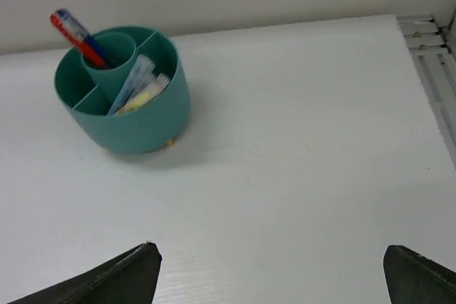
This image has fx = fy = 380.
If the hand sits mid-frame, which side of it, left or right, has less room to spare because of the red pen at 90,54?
Left.

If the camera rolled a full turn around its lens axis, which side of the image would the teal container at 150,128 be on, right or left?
Left.

